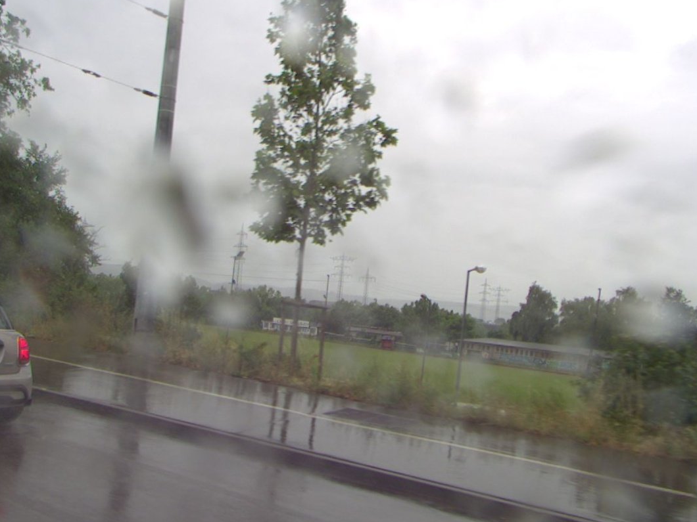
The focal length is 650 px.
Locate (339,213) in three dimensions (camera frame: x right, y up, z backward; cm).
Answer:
(-21, 91, -1321)

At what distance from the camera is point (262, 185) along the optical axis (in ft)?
41.7

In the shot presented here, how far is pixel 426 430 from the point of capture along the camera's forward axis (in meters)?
10.8

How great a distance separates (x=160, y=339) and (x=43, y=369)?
8.71m

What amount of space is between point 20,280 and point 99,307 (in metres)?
2.35

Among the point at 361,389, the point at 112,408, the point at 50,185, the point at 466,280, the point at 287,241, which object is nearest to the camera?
the point at 112,408

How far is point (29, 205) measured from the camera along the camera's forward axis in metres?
22.9

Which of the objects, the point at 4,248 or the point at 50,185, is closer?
the point at 4,248

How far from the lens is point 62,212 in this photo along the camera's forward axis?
25.3 m

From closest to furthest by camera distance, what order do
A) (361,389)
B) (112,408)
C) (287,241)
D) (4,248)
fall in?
1. (112,408)
2. (361,389)
3. (287,241)
4. (4,248)

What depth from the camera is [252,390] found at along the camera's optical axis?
1263 cm

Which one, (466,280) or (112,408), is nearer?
(112,408)

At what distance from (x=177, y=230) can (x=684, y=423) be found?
1079 centimetres

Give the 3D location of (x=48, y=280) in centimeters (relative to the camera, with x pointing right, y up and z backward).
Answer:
(-865, -52, -1822)

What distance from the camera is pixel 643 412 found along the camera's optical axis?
1051 cm

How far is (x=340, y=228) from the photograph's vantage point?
44.4 ft

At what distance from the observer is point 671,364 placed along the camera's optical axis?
10.9 m

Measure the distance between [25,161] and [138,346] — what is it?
15.9 m

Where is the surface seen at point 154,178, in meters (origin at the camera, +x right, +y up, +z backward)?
(-4.46, 1.82, -14.82)

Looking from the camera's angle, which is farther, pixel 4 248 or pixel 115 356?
pixel 4 248

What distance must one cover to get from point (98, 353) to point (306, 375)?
15.0 ft

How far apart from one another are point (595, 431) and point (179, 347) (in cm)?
856

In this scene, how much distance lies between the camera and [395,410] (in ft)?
35.4
